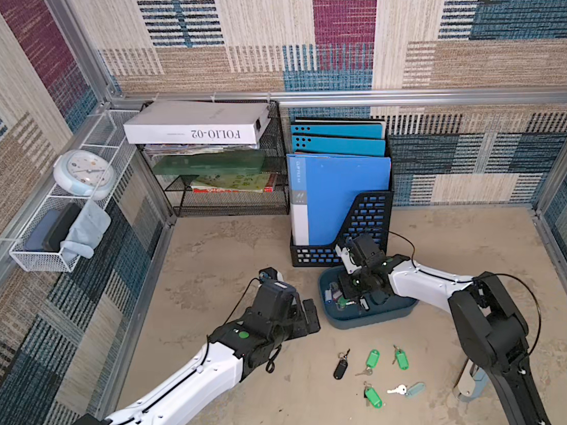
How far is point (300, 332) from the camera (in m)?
0.763
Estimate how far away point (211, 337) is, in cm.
58.6
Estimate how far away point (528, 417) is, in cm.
63.1
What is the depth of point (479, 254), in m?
1.128
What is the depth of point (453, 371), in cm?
90.0
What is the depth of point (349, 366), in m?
0.920
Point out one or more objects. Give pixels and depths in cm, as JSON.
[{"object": "black fob key", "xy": [341, 368], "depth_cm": 91.3}, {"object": "solid green tag key", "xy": [371, 396], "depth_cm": 86.6}]
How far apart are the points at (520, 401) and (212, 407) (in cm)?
62.8
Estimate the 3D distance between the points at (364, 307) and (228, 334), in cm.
46.3
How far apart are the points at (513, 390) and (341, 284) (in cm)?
44.3
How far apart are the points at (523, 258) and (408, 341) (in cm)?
43.8
